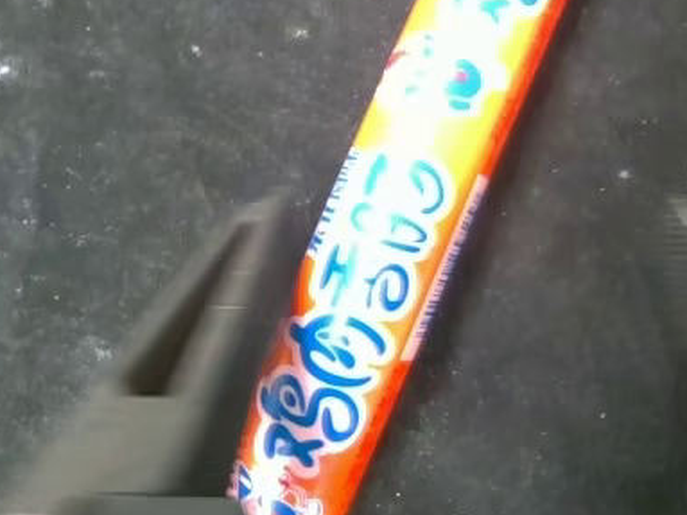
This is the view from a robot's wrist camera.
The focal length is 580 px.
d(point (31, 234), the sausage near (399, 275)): 8.8cm
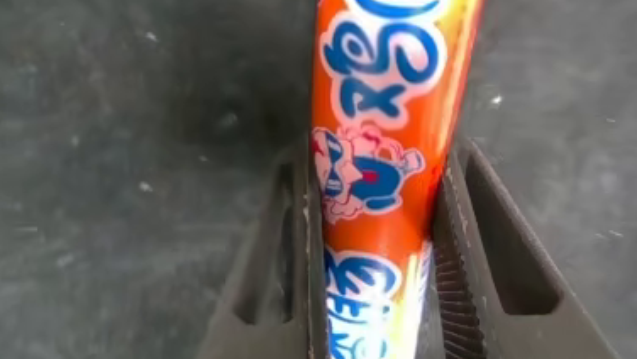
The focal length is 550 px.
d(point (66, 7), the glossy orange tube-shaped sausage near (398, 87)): 6.0cm
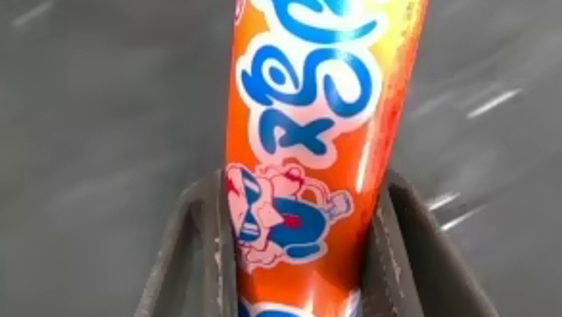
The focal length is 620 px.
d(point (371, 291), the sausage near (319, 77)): 3.6cm
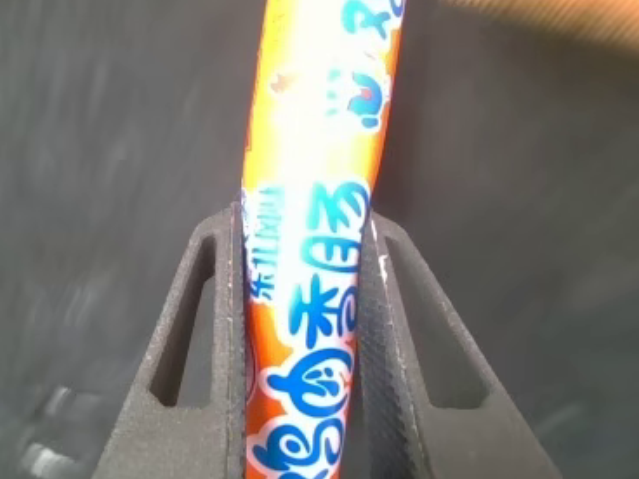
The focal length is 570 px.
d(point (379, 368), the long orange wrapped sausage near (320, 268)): 2.4cm
